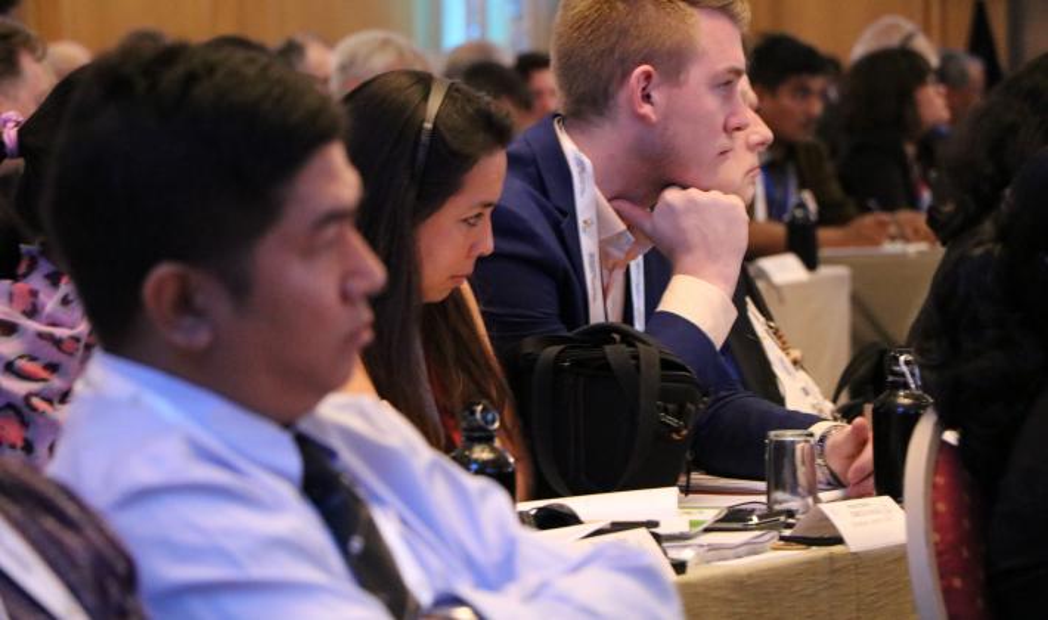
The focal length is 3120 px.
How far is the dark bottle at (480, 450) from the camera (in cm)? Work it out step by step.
Edge pixels: (481, 400), (513, 500)
Actual size ≈ 12.8 cm
Apparent size = √((513 - 481)² + (500 - 400)²) = 105 px
Depth = focal length · actual size / apparent size = 3120 · 12.8 / 105 = 380.3 cm
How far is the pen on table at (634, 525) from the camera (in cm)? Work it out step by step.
Edge pixels: (609, 525), (660, 524)
Actual size ≈ 6.2 cm
Apparent size = √((660 - 609)² + (525 - 524)²) = 51 px
Depth = focal length · actual size / apparent size = 3120 · 6.2 / 51 = 379.3 cm
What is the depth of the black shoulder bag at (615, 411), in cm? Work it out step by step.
Edge pixels: (515, 405), (702, 405)
Actual size ≈ 27.9 cm
Apparent size = 702 - 515 = 187 px
Depth = focal length · actual size / apparent size = 3120 · 27.9 / 187 = 465.5 cm
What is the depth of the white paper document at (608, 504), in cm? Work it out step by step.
Edge pixels: (518, 510), (679, 495)
Actual size ≈ 21.6 cm
Apparent size = √((679 - 518)² + (510 - 495)²) = 162 px
Depth = focal length · actual size / apparent size = 3120 · 21.6 / 162 = 416.0 cm
